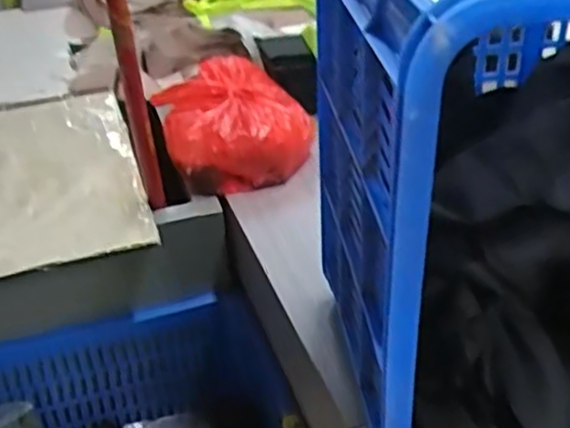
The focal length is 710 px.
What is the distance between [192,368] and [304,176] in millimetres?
303

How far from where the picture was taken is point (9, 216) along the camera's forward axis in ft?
3.012

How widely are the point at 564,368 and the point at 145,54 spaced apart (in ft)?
2.748

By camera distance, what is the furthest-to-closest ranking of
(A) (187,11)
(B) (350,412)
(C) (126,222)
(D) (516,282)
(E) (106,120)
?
(A) (187,11) > (E) (106,120) > (C) (126,222) > (B) (350,412) > (D) (516,282)

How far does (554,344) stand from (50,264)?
1.800ft

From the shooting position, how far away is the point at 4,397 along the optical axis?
93.9cm

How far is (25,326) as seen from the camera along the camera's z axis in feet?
2.865

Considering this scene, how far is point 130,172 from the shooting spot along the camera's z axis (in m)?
0.970

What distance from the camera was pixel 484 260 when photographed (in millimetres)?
470

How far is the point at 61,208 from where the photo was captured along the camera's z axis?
2.983 feet

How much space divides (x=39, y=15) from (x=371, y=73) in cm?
121.2

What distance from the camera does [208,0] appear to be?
137.7 centimetres

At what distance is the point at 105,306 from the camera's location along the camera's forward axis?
88.8 centimetres

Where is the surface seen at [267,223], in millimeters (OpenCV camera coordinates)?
(-23, 13, 931)

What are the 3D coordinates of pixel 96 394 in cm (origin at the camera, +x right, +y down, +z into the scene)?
(-26.0, 25.0, 98.2)

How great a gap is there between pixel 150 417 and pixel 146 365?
12.1cm

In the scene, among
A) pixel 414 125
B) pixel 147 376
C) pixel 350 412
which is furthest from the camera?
pixel 147 376

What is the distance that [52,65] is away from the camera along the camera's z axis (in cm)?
129.6

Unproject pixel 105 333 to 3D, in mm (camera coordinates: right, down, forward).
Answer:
(-231, 154, 912)

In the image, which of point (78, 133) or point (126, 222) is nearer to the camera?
point (126, 222)

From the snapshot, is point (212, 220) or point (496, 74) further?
point (212, 220)

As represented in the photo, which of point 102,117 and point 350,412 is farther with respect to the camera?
point 102,117

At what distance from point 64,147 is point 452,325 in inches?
28.87
